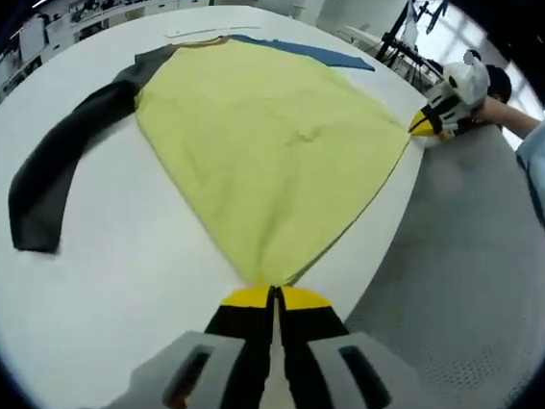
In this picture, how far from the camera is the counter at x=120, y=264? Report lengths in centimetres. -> 11.5 cm.
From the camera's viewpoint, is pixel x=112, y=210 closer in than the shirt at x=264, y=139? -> Yes.
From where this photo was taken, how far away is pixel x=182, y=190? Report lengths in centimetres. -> 15.3 cm.
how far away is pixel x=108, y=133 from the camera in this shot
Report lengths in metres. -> 0.160 m.
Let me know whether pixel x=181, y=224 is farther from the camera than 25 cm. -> No.
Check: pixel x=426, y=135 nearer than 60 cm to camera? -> Yes.
